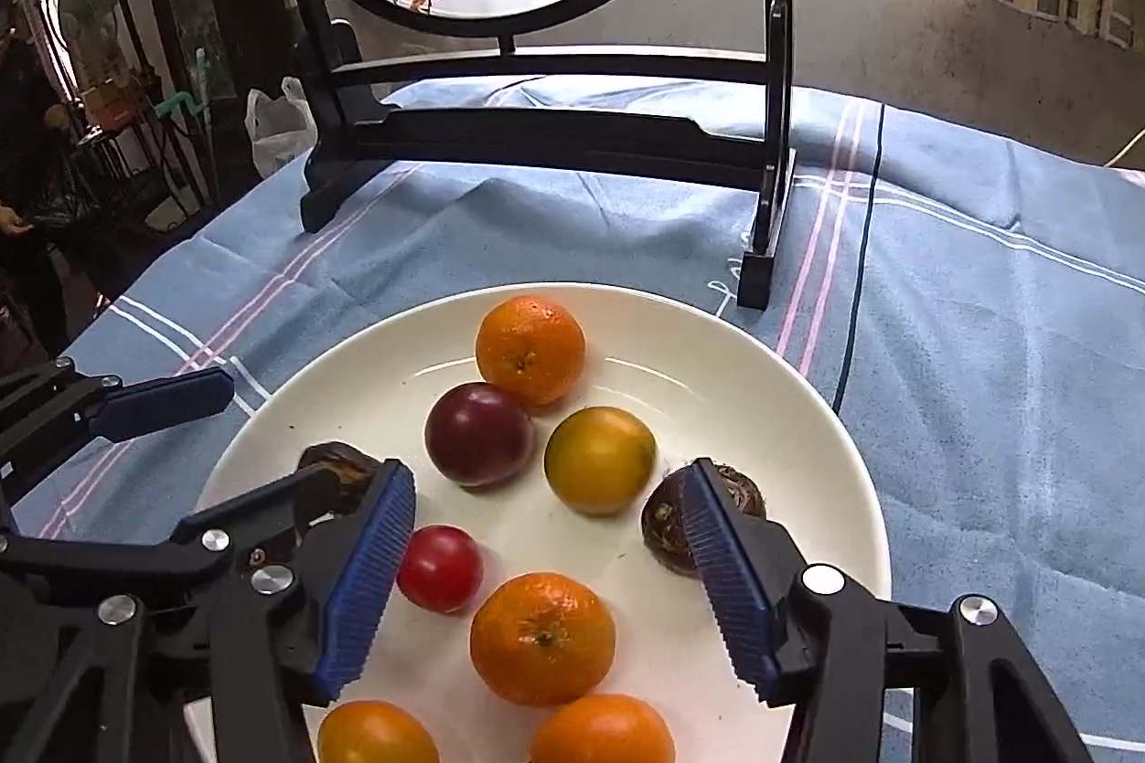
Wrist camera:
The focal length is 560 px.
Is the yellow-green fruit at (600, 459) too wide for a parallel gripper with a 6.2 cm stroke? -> no
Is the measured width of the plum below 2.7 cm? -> no
